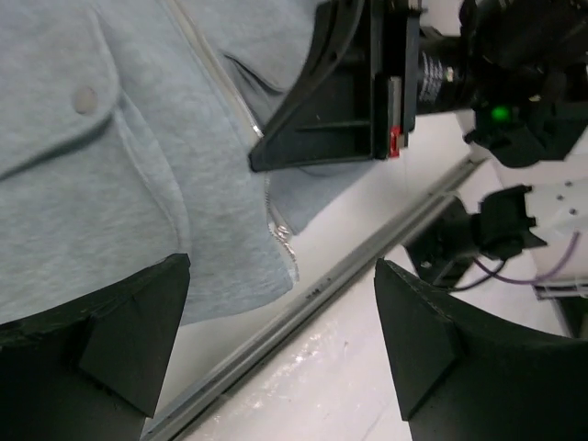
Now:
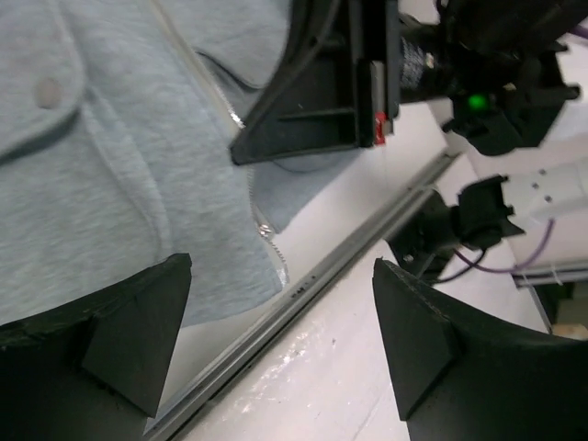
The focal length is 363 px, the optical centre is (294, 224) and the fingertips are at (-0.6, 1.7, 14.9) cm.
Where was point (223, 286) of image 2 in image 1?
[238, 284]
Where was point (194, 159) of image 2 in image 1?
[215, 164]
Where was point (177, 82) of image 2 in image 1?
[202, 92]
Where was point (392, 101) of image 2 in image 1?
[408, 116]
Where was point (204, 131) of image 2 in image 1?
[225, 139]
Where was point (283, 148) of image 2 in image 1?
[299, 157]
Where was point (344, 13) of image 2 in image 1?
[366, 29]
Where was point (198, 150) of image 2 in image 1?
[219, 156]
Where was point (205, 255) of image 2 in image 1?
[222, 255]
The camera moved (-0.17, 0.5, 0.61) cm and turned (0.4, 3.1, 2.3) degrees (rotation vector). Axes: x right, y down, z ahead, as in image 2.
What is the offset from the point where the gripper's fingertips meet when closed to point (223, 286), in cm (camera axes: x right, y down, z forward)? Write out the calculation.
Match in image 1: (238, 284)
Lens distortion: small
Corrected for the turn = (238, 284) rotated by (-0.4, -3.1, -2.3) degrees = (220, 290)
Disparity in y = 290 − 286 = 4 px, too small to triangulate
Depth ≈ 22.5 cm
Right of the camera = (x − centre x) × depth ÷ focal length = (223 − 294) × 22.5 ÷ 363 = -4.4 cm
Down from the camera = (y − centre y) × depth ÷ focal length = (286 − 224) × 22.5 ÷ 363 = 3.8 cm
From the fingertips = (right, down, depth) − fingertips = (-4.4, 3.8, 22.5) − (-0.6, 1.7, 14.9) = (-3.8, 2.1, 7.6) cm
If I closed now, would that point be between the fingertips? no
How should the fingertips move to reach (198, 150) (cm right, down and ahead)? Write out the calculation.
Match in image 1: (219, 156)
Lens distortion: small, but the parallax is too slight for a reliable depth
Depth ≈ 20.3 cm
Right of the camera = (x − centre x) × depth ÷ focal length = (198 − 294) × 20.3 ÷ 363 = -5.4 cm
Down from the camera = (y − centre y) × depth ÷ focal length = (150 − 224) × 20.3 ÷ 363 = -4.1 cm
From the fingertips = (right, down, depth) − fingertips = (-5.4, -4.1, 20.3) − (-0.6, 1.7, 14.9) = (-4.8, -5.8, 5.4) cm
If I closed now, would that point be between the fingertips? no
